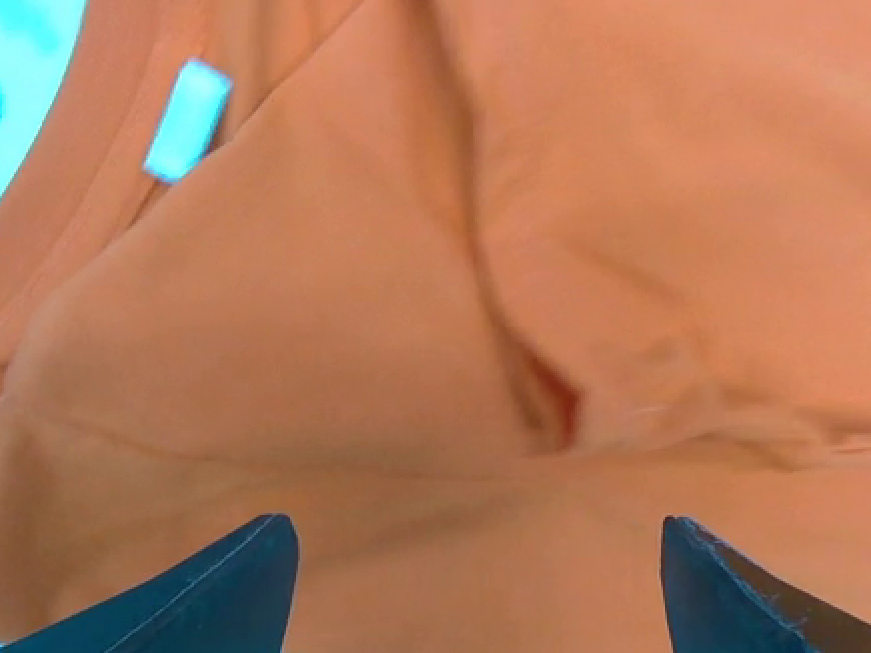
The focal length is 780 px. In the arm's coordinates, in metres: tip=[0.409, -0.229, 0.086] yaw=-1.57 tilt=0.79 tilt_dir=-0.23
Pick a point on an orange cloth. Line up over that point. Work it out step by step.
Orange cloth: pixel (582, 232)
Going straight down, the gripper lands at: (427, 473)
Offset right in the image ≈ 0.044 m
Offset up in the image ≈ 0.067 m
Image right, in the arm's axes = (cos(yaw), sin(yaw)) = (cos(-1.57), sin(-1.57)) = (0.001, -1.000)
Image up, in the arm's axes = (-sin(yaw), cos(yaw)) = (1.000, 0.001)
Move = offset right × image right + offset up × image up = 0.044 × (0.001, -1.000) + 0.067 × (1.000, 0.001) = (0.067, -0.044) m
Target = tip + move = (0.409, -0.229) + (0.067, -0.044) = (0.476, -0.273) m
Distance to move = √(0.067² + (-0.044)²) = 0.080 m
Lined up to begin with (within 0.02 m)? 0.080 ≥ 0.02, so no
